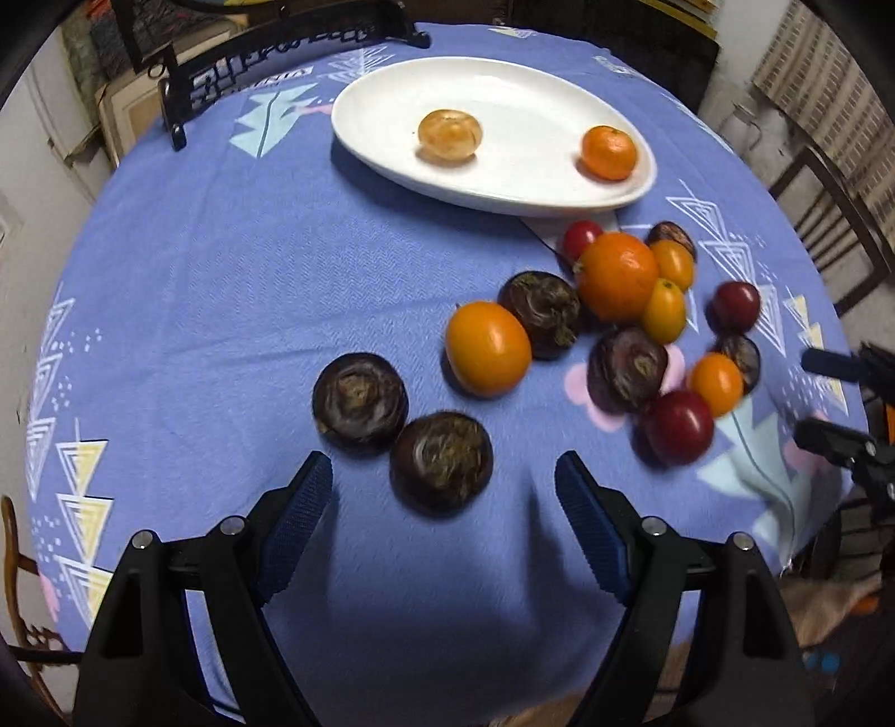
Looking at the picture, would you say the dark purple fruit near <442, 461> is left or right of the orange mandarin?
left
In camera depth, does carrying the orange mandarin to the dark purple fruit near <442, 461> take it farther from the lens or closer to the lens?
closer
If the blue patterned cloth near <196, 269> stays put, which way does the orange mandarin go to reach it, right or left?
left
Compared with the blue patterned cloth near <196, 269>, is the pale yellow fruit near <450, 135> on the right or the left in the picture?
right
The pale yellow fruit near <450, 135> is staying where it is; to get the dark purple fruit near <442, 461> there, must it go farther from the camera or closer to it?
farther
In the image, to move the dark purple fruit near <442, 461> to the pale yellow fruit near <450, 135>, is the direction down or up?
up
Is the dark purple fruit near <442, 461> over 100 mm across? True or false?
false
The dark purple fruit near <442, 461> remains still. In the picture, must the orange mandarin travel down or up to get to it?
down
